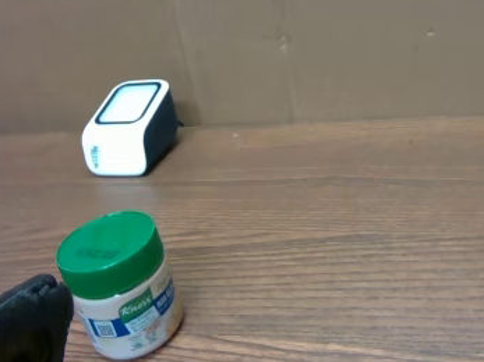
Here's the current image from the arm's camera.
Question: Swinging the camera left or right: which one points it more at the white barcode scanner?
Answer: left

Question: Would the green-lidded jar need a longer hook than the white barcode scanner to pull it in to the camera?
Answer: no

